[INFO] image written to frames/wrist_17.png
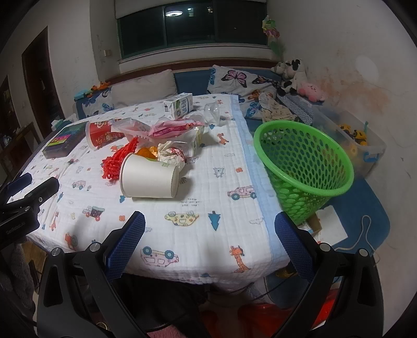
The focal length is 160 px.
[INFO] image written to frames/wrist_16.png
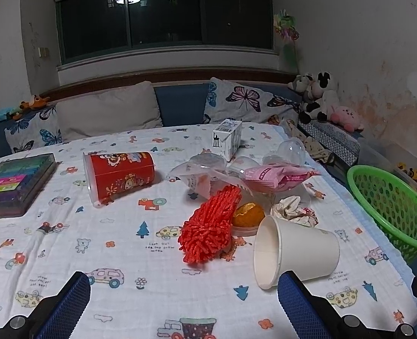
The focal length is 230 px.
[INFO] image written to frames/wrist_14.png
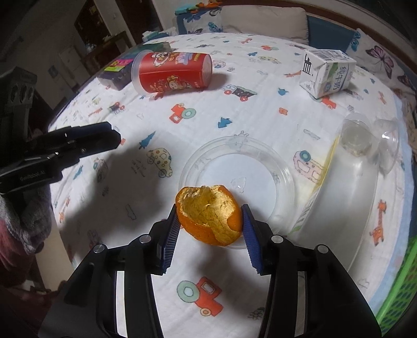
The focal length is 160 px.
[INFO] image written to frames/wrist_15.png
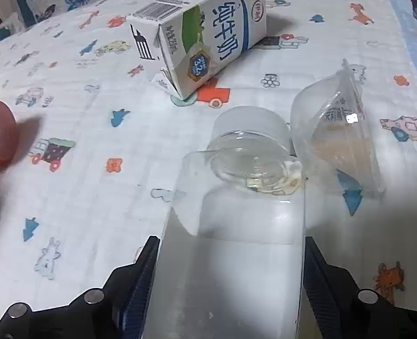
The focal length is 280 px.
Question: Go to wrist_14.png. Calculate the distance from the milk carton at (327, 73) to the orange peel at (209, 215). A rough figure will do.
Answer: roughly 223mm

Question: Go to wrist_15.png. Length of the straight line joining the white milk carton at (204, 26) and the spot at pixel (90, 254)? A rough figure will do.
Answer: Looks like 158mm.

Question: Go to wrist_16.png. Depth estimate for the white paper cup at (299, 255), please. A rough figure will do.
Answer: 201mm from the camera.

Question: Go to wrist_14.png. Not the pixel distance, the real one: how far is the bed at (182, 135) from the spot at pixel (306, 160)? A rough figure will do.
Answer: approx 144mm

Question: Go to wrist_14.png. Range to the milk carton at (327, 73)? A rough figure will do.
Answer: 140mm or so.

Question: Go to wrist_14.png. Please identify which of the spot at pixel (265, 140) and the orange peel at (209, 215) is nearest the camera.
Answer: Should be the orange peel at (209, 215).

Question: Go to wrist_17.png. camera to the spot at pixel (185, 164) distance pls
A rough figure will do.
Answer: It's 290mm away.

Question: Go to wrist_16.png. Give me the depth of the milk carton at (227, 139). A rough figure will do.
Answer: Roughly 471mm from the viewpoint.

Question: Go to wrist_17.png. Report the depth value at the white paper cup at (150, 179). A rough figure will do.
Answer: Around 224mm.

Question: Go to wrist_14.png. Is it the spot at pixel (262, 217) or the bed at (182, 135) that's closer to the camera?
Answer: Looks like the spot at pixel (262, 217).

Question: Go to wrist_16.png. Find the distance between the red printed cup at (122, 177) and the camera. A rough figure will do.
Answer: It's roughly 353mm from the lens.

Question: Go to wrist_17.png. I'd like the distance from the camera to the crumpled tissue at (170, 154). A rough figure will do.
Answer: 284mm from the camera.

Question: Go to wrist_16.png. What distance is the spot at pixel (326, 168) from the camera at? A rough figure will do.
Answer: The spot at pixel (326, 168) sits about 1142mm away.

